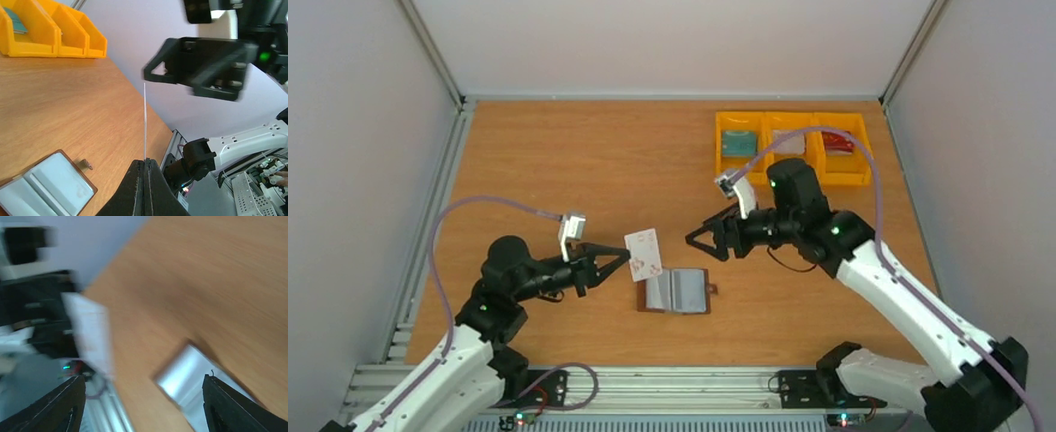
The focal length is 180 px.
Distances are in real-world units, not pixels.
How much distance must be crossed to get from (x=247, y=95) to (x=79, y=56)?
625mm

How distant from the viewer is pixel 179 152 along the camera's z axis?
0.684 m

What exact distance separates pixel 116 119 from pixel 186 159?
0.740ft

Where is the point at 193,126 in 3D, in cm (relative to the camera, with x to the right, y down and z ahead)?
(22.8, 8.9, 78.4)

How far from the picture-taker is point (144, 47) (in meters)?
0.752

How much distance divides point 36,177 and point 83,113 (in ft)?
0.653

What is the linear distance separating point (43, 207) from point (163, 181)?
0.790 feet

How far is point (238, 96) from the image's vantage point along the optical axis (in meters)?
0.204

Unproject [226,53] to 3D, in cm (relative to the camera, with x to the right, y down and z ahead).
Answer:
(8.7, -5.5, 18.1)

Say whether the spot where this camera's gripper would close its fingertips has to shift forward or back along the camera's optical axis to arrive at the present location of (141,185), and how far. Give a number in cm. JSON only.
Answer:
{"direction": "back", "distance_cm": 2.5}

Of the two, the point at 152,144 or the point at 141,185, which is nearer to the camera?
the point at 141,185

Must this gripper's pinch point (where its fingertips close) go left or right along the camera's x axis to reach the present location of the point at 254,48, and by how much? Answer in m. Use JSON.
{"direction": "right", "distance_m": 0.127}

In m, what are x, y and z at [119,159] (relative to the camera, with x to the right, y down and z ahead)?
(-0.056, 0.126, 0.421)

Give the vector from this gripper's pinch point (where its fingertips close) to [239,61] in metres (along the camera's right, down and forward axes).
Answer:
(0.101, -0.082, 0.088)

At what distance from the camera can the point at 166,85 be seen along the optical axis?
759mm

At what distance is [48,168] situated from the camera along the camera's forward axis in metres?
0.273

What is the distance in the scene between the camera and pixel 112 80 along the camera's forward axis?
659mm

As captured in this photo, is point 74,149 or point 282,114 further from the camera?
point 282,114

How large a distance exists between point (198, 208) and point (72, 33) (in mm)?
664

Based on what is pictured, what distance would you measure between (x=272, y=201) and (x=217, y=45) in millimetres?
1356

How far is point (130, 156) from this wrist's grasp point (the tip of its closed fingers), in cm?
37.8

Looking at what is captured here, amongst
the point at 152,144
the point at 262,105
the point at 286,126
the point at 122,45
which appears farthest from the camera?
the point at 122,45

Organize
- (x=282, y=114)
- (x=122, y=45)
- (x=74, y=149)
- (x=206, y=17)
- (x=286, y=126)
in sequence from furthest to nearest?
(x=122, y=45) > (x=282, y=114) > (x=286, y=126) > (x=74, y=149) > (x=206, y=17)

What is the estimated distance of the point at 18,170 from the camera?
0.833 ft

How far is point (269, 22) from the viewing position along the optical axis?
24.2cm

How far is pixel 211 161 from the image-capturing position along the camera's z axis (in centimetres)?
43.3

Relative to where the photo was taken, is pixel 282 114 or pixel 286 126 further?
pixel 282 114
